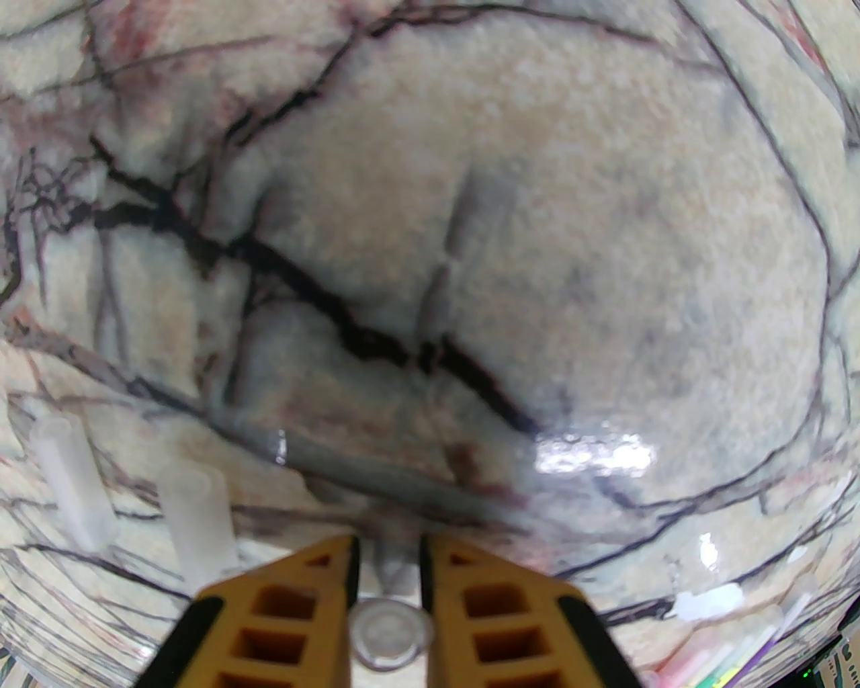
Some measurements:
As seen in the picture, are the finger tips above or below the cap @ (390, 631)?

above

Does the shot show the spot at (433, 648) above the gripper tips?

no

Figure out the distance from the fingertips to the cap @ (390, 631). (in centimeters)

3.2cm

